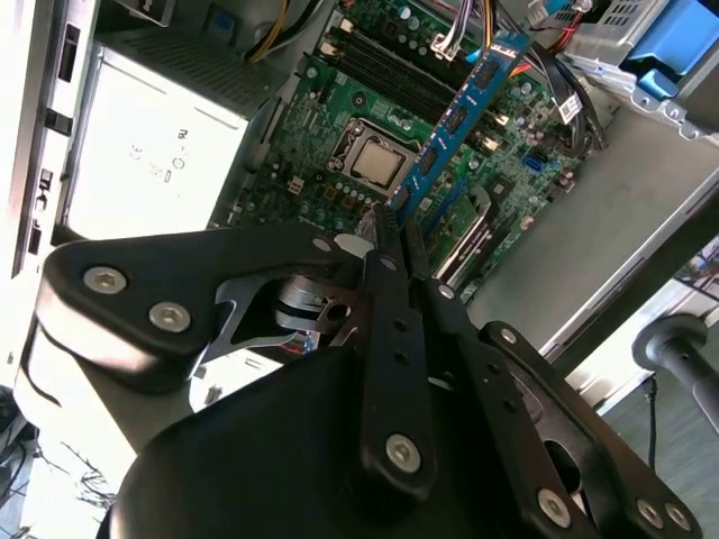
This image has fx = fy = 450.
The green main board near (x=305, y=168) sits 39.4 centimetres from the camera.
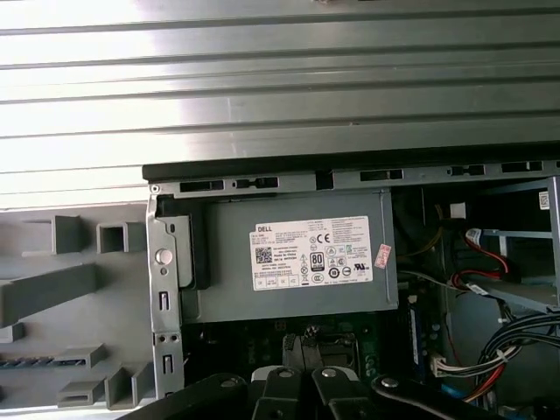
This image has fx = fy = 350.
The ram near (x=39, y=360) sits 35.9 centimetres from the camera.
